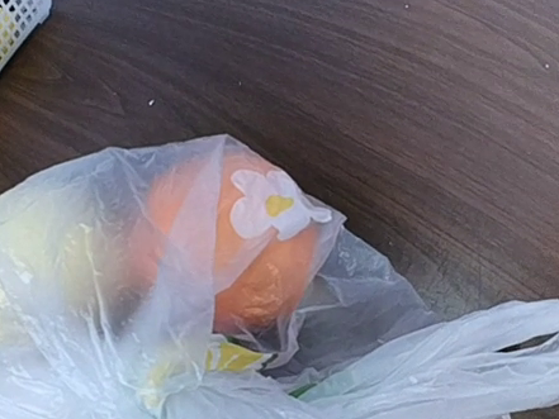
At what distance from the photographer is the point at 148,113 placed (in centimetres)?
30.2

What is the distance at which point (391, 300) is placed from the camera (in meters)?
0.221

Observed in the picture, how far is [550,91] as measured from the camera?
0.836 ft

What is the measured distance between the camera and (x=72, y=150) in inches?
11.92

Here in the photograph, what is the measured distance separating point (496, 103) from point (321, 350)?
19.5 cm

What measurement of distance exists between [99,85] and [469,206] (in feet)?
0.957

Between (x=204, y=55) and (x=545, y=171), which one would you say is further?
(x=204, y=55)

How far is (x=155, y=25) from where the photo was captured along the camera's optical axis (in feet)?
1.116

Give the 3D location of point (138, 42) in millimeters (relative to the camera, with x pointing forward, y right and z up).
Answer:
(336, -118, 144)

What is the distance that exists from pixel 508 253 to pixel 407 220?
6.3 centimetres

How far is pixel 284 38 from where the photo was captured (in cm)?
30.7

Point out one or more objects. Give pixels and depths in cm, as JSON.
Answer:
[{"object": "flower sticker", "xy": [270, 200], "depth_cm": 14.9}, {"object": "orange", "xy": [252, 268], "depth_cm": 14.2}]

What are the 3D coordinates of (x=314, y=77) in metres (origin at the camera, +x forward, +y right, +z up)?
(0.288, 0.025, 0.091)

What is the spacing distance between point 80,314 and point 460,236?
20.0 centimetres

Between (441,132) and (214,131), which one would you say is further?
(214,131)

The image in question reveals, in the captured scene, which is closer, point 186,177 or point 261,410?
point 261,410

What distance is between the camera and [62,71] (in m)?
0.342

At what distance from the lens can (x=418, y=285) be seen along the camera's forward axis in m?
0.224
